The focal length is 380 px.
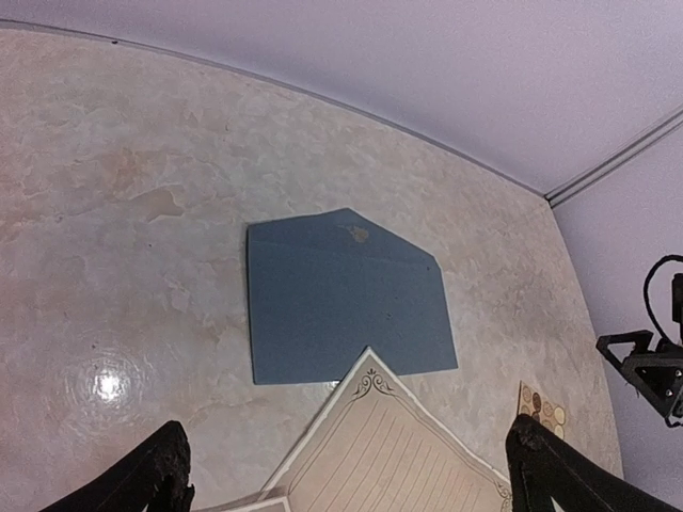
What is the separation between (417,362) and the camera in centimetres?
34.5

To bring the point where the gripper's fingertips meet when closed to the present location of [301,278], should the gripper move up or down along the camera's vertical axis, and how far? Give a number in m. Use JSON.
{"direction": "up", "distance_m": 0.032}

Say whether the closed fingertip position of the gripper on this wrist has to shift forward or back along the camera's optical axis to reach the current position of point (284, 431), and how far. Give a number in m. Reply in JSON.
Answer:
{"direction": "forward", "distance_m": 0.153}

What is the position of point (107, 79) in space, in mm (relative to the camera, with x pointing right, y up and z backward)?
(-223, 168, -282)

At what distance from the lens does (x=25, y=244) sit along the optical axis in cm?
19.4

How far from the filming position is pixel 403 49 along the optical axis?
0.419m

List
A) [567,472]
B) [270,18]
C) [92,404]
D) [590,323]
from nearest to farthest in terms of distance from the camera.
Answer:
[567,472] → [92,404] → [270,18] → [590,323]

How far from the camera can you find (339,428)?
0.272m

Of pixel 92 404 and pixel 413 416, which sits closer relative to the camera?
pixel 92 404

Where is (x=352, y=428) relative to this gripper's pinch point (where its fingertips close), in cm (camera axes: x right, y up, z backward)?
(0.7, -8.5, -18.3)

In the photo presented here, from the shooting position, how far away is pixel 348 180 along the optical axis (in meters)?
0.401

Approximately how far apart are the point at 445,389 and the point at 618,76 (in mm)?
580

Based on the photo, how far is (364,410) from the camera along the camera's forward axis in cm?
29.1

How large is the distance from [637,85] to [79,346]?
83.9 cm

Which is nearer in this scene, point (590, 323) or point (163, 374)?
point (163, 374)

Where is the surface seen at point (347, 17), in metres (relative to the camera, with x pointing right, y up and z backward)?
(0.005, 0.270, -0.368)

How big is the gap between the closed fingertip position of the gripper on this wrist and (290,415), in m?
0.179

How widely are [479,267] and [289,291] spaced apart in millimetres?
284

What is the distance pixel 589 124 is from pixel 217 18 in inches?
25.76

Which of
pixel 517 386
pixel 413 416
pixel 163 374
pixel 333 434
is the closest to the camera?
pixel 163 374

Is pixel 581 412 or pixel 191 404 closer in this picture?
pixel 191 404

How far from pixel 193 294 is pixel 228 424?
9.4cm

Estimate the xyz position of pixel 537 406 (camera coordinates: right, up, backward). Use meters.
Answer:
(0.256, -0.197, -0.424)

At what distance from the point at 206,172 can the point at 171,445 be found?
0.262m

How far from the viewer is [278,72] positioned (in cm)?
42.5

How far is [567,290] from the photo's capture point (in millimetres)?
627

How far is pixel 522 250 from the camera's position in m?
0.577
